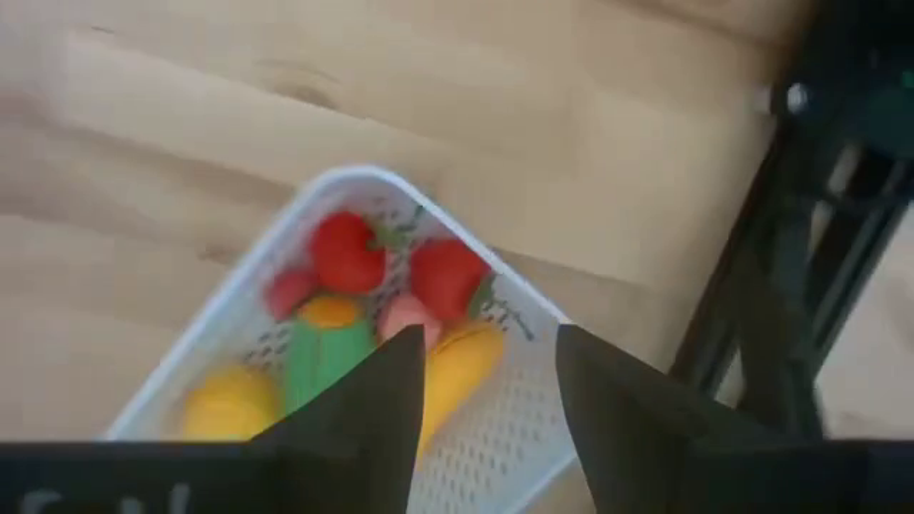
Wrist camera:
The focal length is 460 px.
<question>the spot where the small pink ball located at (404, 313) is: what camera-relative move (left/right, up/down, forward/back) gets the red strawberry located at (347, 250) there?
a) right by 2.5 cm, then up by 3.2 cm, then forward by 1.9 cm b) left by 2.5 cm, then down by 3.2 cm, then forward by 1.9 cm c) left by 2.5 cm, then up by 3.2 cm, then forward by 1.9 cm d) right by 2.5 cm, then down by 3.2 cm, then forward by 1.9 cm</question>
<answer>d) right by 2.5 cm, then down by 3.2 cm, then forward by 1.9 cm</answer>
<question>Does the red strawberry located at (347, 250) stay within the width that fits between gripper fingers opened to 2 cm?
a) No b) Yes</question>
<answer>a) No</answer>
